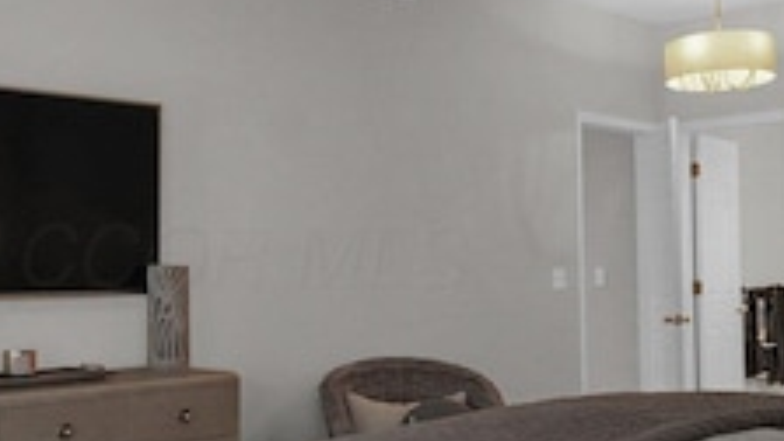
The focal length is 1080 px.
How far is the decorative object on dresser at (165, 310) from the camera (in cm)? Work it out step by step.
Opposite edges: (168, 264), (168, 368)
Real size ≈ 37.0 cm
Size in the image = 368 − 264 = 104 px
Depth = focal length × real size / size in the image = 1080 × 37.0 / 104 = 384.2 cm
